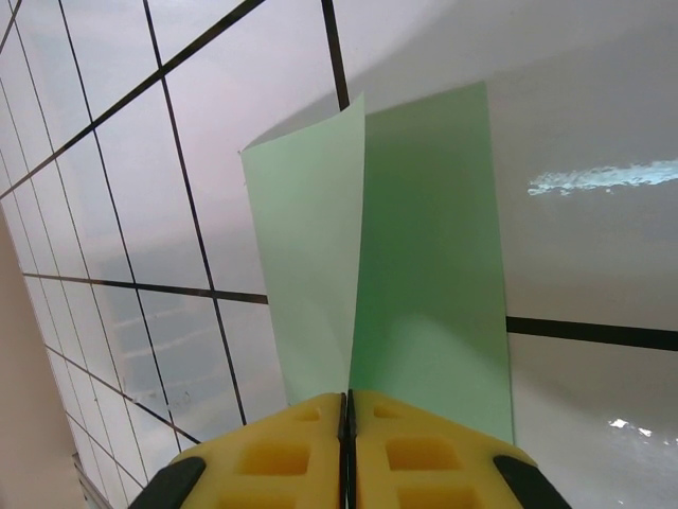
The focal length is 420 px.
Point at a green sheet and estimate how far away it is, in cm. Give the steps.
Pixel: (304, 175)
Edge pixels: (302, 129), (348, 379)
Size in the image = √((348 − 302)² + (379 − 129)²) = 254 px
Real size ≈ 8.4 cm
Distance from the camera = focal length × real size / size in the image = 420 × 8.4 / 254 = 13.9 cm
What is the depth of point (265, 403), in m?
0.19
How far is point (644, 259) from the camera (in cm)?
7.7
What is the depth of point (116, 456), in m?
0.43
